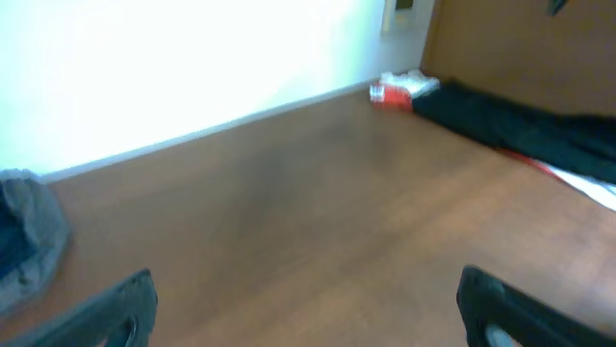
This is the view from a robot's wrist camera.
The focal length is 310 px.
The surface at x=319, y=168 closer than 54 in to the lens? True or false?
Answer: true
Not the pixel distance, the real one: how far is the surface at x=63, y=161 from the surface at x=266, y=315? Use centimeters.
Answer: Around 48.4 cm.
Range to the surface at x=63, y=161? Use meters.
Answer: It's 0.562 m away.
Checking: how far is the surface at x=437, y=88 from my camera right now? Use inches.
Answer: Estimated at 34.5 in.
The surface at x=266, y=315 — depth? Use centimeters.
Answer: 35.7 cm, roughly.
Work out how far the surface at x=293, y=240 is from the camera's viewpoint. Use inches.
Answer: Its depth is about 17.7 in.
